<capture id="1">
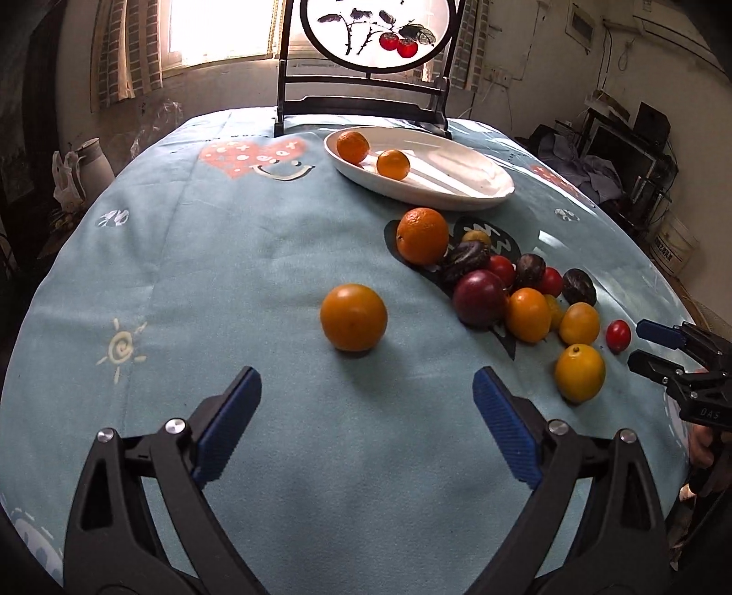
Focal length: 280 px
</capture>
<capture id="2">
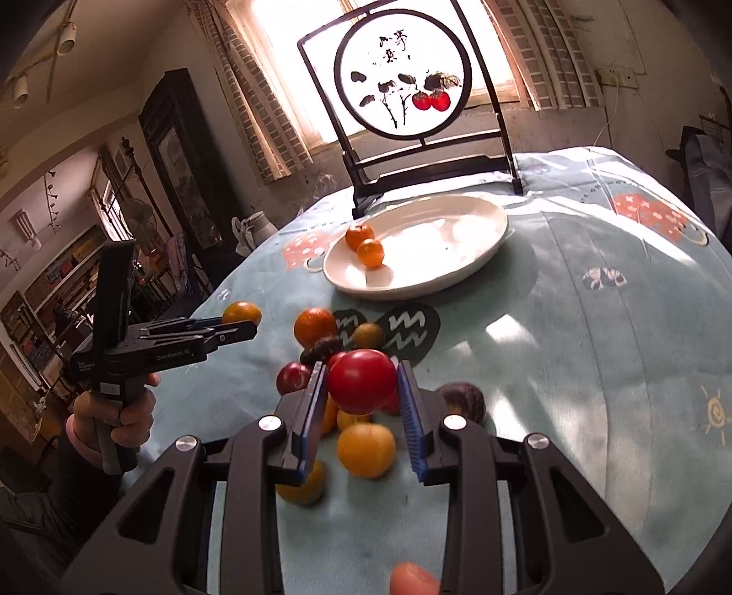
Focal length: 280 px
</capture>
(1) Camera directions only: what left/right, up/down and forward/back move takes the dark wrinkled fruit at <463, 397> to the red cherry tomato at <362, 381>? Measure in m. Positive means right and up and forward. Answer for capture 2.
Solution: [-0.066, 0.031, -0.056]
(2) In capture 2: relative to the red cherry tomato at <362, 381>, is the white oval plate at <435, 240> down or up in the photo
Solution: up
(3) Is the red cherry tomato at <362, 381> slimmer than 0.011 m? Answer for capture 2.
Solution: No.
